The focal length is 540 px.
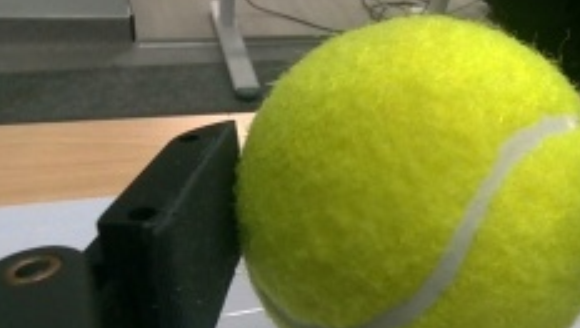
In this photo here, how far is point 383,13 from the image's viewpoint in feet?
7.215

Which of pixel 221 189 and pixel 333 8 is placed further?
pixel 333 8

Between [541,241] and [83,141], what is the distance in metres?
0.359

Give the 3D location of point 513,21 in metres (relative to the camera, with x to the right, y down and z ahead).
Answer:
(0.828, -0.531, 1.946)

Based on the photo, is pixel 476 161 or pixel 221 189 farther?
pixel 221 189

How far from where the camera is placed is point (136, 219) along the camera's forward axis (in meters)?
0.083

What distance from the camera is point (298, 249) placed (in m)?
0.089

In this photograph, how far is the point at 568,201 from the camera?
80mm

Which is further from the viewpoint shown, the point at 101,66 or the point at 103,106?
the point at 101,66

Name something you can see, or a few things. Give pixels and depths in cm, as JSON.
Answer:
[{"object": "ball", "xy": [423, 201], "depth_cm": 7.9}]

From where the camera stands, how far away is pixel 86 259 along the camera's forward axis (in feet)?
0.268

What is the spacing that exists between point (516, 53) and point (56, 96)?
5.149ft

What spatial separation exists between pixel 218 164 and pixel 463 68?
46 millimetres

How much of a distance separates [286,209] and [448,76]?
34 mm

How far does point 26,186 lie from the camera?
0.352 metres

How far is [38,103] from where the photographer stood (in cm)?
148.8

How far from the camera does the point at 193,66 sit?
5.623 ft

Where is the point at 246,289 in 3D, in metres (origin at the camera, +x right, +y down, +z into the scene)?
(-0.021, 0.064, 0.280)
